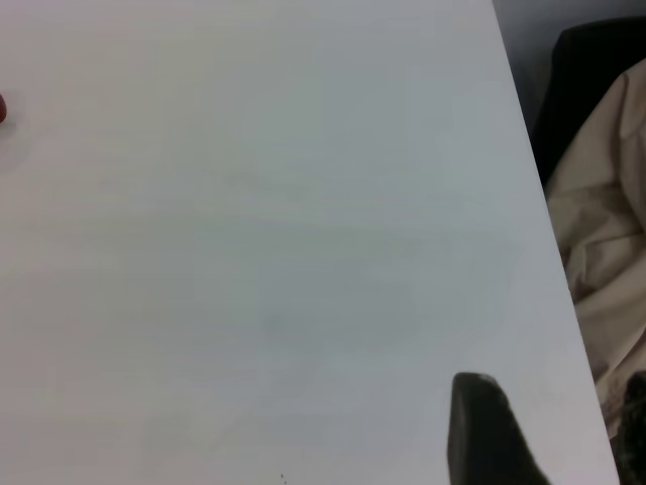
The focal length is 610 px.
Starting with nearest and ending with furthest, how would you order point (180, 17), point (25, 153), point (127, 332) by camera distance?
point (127, 332) → point (25, 153) → point (180, 17)

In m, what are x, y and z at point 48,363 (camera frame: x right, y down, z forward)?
(-0.189, 0.081, 0.436)

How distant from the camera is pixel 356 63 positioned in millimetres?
611

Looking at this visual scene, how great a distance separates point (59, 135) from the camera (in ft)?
1.763

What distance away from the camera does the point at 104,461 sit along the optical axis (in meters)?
0.406

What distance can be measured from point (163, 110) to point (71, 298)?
19.5cm

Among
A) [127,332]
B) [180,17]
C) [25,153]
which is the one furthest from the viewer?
[180,17]

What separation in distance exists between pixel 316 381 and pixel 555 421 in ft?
0.569

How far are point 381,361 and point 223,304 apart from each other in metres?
0.126

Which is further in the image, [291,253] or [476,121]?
[476,121]

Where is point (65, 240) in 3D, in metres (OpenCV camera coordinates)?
(-0.198, -0.005, 0.486)

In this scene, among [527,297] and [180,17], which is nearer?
[527,297]

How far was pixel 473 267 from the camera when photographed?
0.503m

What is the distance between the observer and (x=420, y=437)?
430mm

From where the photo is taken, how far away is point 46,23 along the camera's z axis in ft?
1.982

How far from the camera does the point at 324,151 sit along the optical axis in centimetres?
55.3

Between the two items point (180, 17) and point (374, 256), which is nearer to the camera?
point (374, 256)

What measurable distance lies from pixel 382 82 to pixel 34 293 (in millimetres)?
364

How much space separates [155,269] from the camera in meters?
0.480

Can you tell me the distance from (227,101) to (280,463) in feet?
1.075

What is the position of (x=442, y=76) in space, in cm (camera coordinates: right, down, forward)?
(12.4, -17.0, 61.2)

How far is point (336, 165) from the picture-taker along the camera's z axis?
0.546 meters

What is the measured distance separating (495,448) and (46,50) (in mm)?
607
